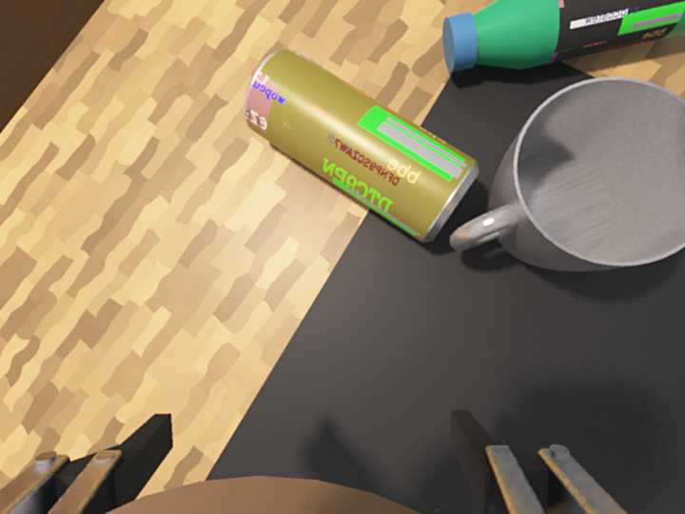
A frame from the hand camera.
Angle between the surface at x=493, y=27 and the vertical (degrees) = 65
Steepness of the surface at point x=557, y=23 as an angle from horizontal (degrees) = 36
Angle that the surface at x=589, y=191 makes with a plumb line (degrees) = 90
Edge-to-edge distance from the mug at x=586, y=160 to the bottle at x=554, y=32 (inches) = 1.8
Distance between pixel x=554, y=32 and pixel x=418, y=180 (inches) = 4.5
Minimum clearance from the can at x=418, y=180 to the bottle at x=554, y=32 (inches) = 1.8
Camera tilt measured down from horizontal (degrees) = 80
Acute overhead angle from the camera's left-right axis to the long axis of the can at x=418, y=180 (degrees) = 35
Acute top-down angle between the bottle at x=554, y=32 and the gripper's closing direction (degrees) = 9
